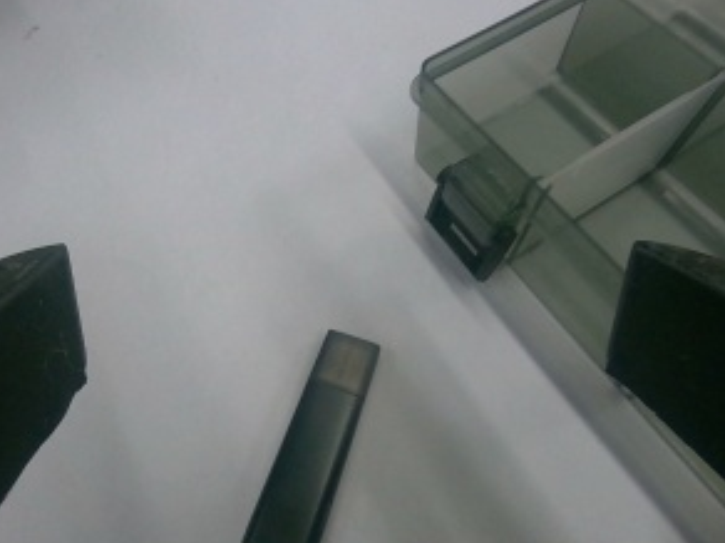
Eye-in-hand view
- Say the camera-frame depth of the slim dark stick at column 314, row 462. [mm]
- About 137 mm.
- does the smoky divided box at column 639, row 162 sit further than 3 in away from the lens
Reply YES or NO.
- YES
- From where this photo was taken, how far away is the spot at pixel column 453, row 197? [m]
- Its depth is about 0.152 m.
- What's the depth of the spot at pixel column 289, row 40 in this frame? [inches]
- The camera is 8.4 in from the spot at pixel column 289, row 40.
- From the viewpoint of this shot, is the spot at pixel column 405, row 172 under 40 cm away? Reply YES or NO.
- YES
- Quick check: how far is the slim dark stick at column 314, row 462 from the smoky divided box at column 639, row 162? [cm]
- Close to 12.7 cm.
